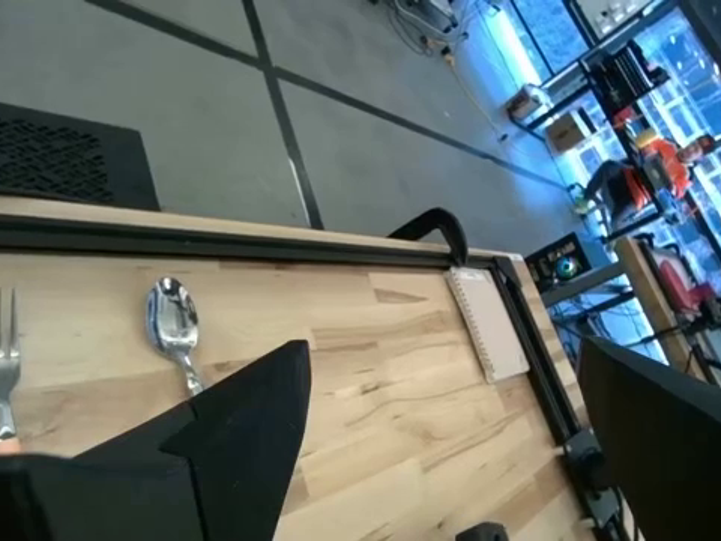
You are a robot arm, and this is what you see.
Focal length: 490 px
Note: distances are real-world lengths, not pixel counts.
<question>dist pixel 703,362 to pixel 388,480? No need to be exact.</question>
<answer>1.9 m</answer>
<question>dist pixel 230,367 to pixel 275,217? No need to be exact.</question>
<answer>1.5 m</answer>
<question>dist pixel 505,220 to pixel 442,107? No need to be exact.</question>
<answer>1.0 m</answer>
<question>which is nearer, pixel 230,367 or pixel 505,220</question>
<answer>Pixel 230,367</answer>
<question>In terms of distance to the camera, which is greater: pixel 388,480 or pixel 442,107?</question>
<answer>Pixel 442,107</answer>
